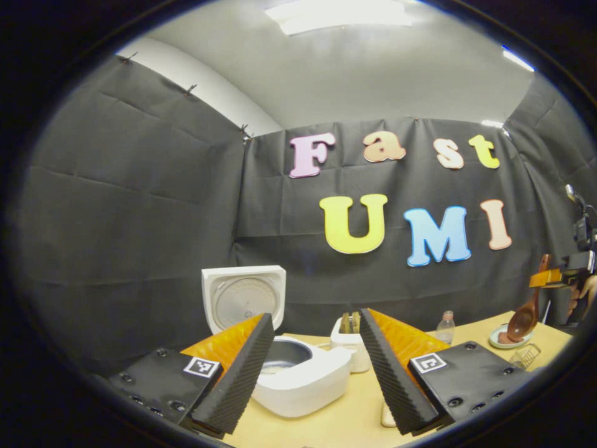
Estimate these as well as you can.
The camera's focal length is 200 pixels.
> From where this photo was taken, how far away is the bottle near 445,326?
Somewhere near 0.375 metres.
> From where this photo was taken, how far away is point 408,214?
Somewhere near 0.863 metres.
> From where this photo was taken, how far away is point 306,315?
Somewhere near 0.918 metres.
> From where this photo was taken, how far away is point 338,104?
Somewhere near 2.404 metres.
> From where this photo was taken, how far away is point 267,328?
Somewhere near 0.127 metres.
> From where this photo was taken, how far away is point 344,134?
Somewhere near 1.149 metres.
